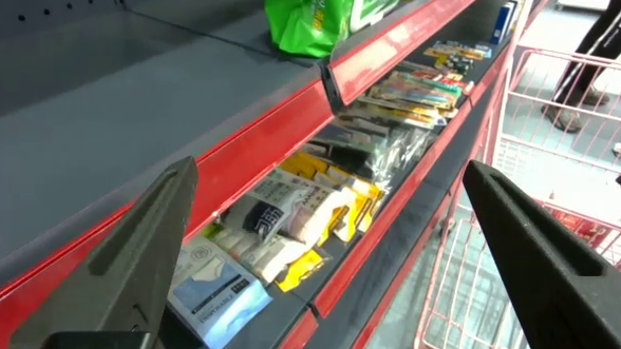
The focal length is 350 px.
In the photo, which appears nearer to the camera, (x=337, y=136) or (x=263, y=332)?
(x=263, y=332)

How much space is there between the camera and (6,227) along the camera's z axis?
0.536 feet

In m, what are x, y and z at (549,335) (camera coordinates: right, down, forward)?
(0.061, 0.041, 0.090)

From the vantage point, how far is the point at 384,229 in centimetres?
73.2

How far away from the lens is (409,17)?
388mm

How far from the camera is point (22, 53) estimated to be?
1.115 ft

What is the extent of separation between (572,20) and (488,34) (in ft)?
7.86

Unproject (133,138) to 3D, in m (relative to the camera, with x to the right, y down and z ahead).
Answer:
(-0.107, -0.022, 0.215)

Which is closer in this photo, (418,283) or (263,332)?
(263,332)

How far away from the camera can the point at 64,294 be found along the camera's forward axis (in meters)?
0.08

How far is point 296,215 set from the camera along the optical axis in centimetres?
63.5

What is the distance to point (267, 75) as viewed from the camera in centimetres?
27.3

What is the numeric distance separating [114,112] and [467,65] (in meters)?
1.27

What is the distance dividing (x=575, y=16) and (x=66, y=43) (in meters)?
4.04

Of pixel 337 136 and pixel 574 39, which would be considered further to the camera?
pixel 574 39

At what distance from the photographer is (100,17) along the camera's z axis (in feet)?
1.37

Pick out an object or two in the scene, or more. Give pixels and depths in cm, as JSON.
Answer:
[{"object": "shelf", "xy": [243, 148], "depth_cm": 23.2}]

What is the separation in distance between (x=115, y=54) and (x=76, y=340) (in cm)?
32.4
